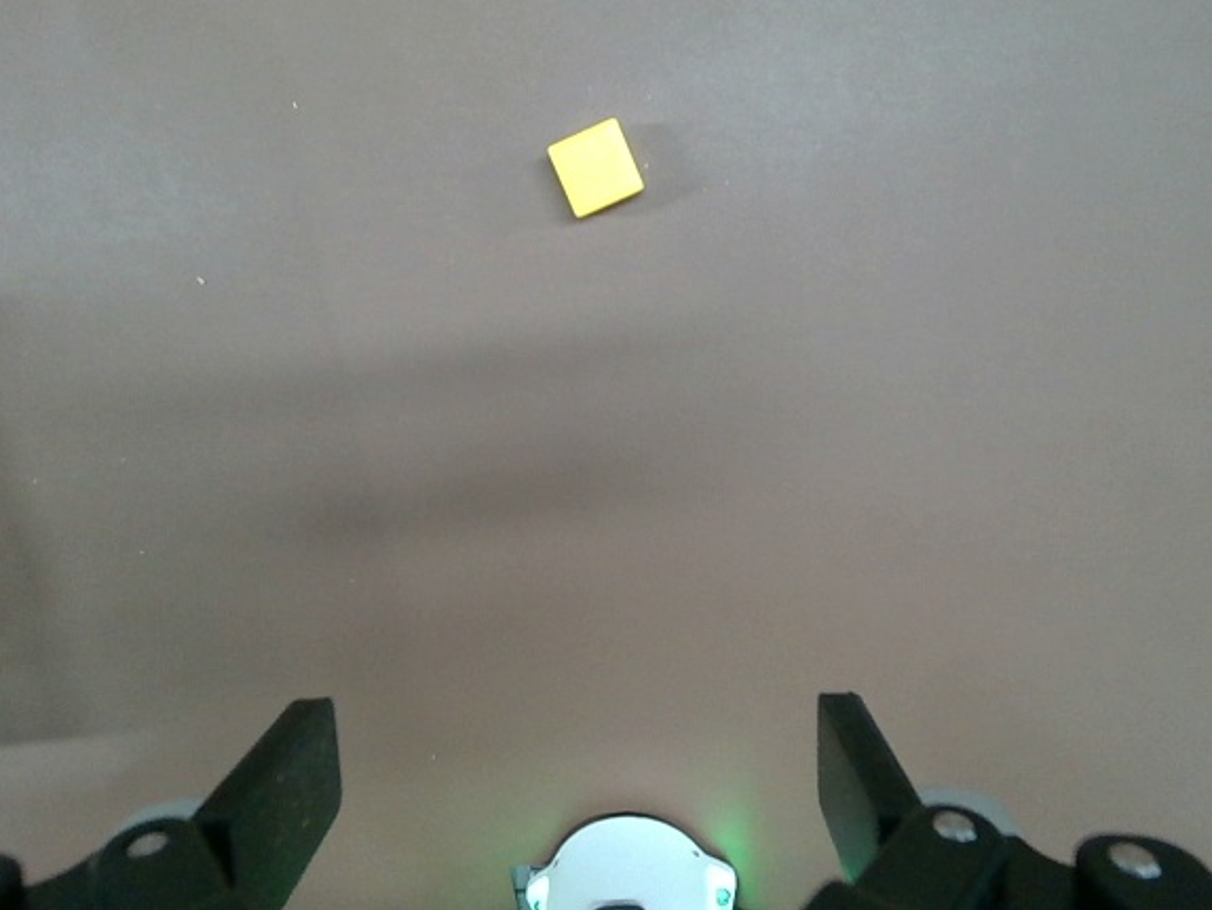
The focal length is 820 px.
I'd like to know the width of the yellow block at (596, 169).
Approximately 4.9 cm
